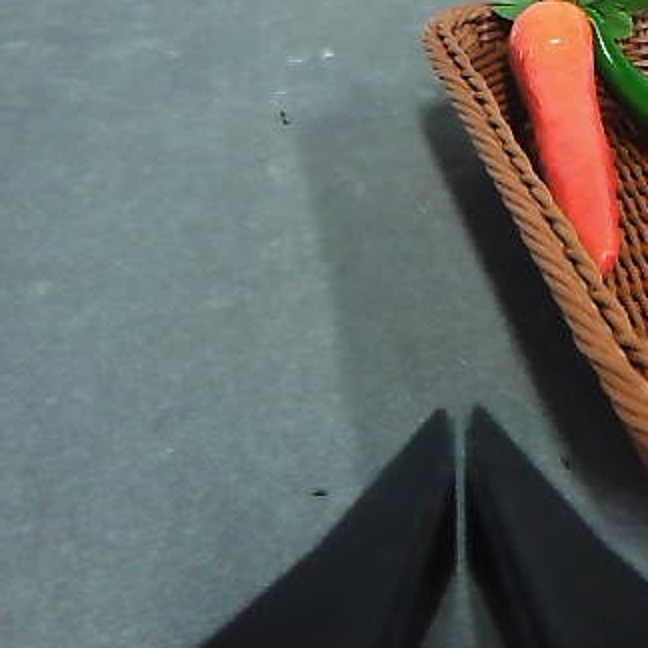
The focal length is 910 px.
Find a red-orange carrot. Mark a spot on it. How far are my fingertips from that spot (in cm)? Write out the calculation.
Where the fingertips would meet: pixel (468, 433), depth ≈ 12.3 cm
Red-orange carrot: pixel (551, 43), depth ≈ 39.3 cm
Ahead = object depth - fingertip depth = 39.3 - 12.3 = 27.0 cm
Right of the fingertips ≈ 3.8 cm
Down from the fingertips ≈ -10.4 cm
Straight-line distance = sqrt(ahead^2 + right^2 + down^2) = sqrt(27.0^2 + 3.8^2 + (-10.4)^2) = 29.2 cm
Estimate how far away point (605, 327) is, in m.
0.234
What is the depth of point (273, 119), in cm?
48.7
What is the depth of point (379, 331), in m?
0.336
